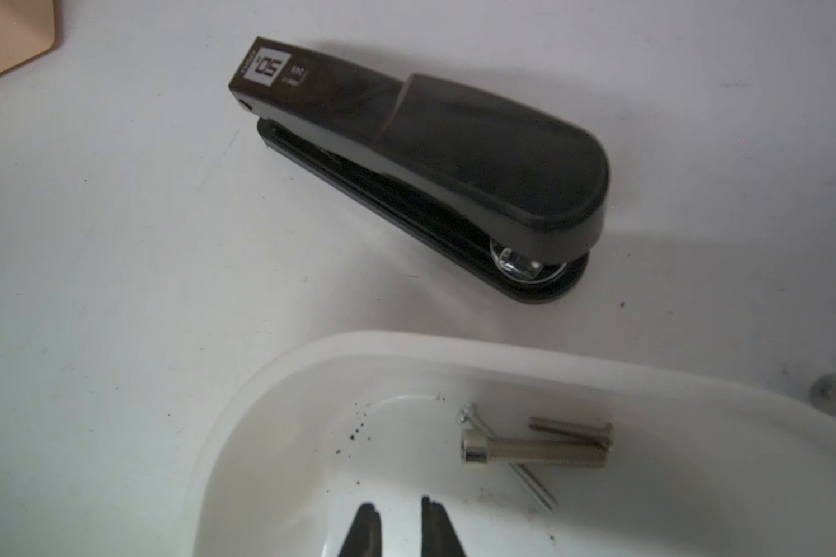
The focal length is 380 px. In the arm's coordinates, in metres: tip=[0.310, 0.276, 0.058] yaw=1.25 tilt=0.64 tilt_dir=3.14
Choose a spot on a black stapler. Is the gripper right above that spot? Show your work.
Black stapler: pixel (485, 175)
Spot straight below the gripper: (421, 473)
Offset right in the picture ≈ 0.024 m
Offset up in the picture ≈ 0.082 m
Picture right, in the arm's axes = (cos(yaw), sin(yaw)) = (cos(1.25), sin(1.25)) = (0.315, 0.949)
Picture up, in the arm's axes = (-sin(yaw), cos(yaw)) = (-0.949, 0.315)
Move = offset right * picture right + offset up * picture up = 0.024 * (0.315, 0.949) + 0.082 * (-0.949, 0.315) = (-0.070, 0.049) m
New position = tip + move = (0.310, 0.276) + (-0.070, 0.049) = (0.240, 0.325) m
Length of the move = sqrt((-0.070)^2 + 0.049^2) = 0.085 m
Lined up (within 0.02 m)? 0.085 >= 0.02, so no
